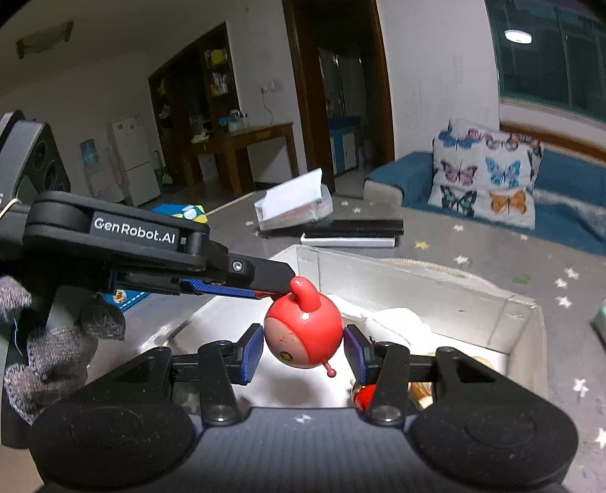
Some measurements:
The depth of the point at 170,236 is 0.1 metres.
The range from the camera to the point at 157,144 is 3.9 metres.
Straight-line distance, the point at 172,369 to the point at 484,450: 0.1 metres.
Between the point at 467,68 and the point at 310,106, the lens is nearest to the point at 467,68.
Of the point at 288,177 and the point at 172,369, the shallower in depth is the point at 172,369.
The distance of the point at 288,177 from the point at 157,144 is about 2.8 metres.
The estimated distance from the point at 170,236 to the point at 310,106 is 2.6 metres.
